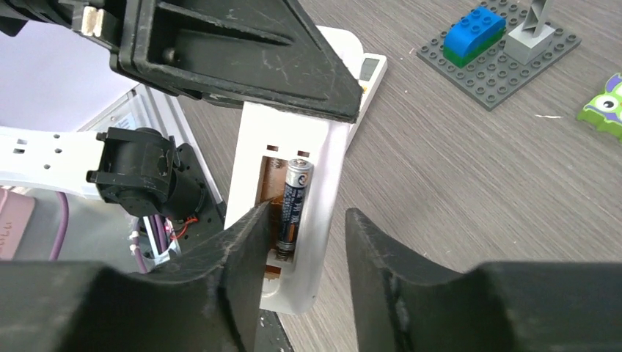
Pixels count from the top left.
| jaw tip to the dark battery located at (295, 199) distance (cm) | 1.6 |
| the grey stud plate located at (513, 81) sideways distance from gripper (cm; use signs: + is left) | -23.4 |
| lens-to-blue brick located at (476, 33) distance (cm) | 35.8 |
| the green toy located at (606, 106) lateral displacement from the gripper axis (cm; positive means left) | -29.4 |
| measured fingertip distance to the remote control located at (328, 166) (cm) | 2.6 |
